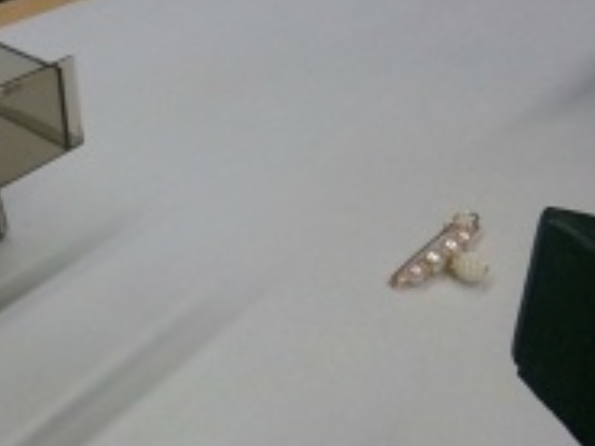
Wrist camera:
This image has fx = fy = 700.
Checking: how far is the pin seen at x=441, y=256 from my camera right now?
Somewhere near 11.8 inches.
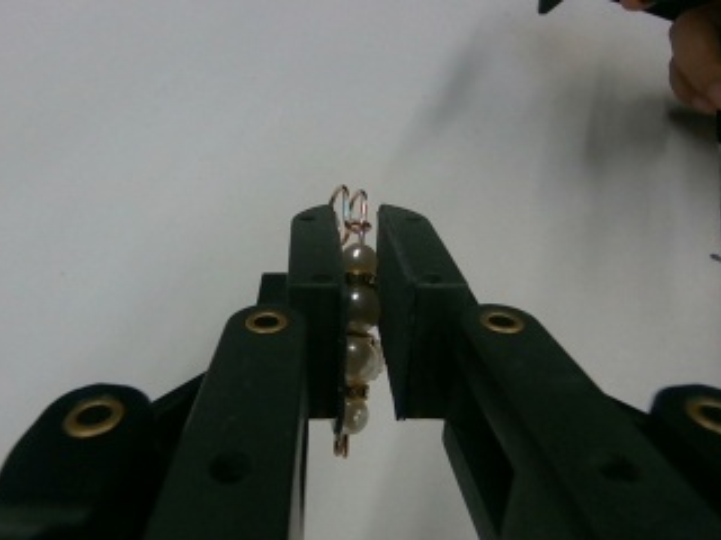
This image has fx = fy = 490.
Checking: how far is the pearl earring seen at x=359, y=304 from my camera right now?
Somewhere near 3.9 inches.
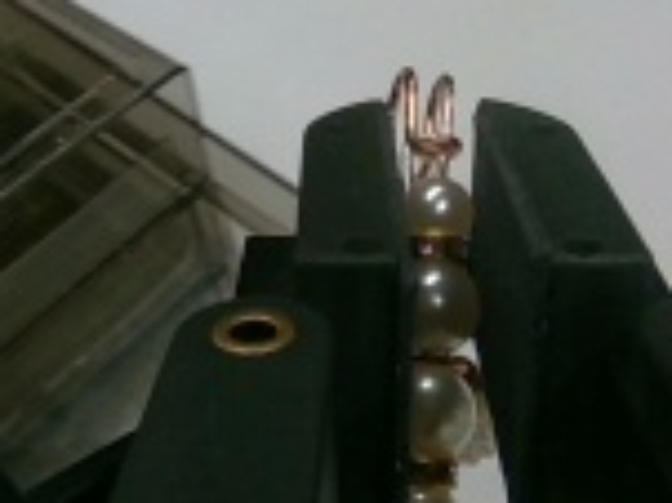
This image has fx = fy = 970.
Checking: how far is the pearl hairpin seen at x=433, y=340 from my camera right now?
Somewhere near 3.9 inches.
